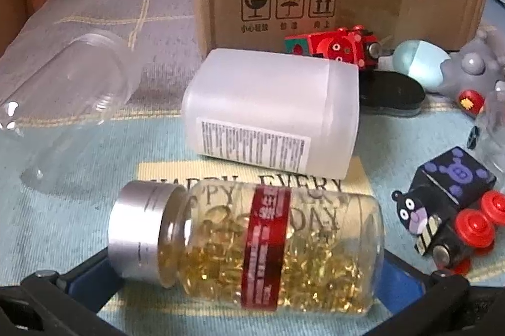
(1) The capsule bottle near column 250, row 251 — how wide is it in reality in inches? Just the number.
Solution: 1.7
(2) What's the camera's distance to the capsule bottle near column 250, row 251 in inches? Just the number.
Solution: 4.4
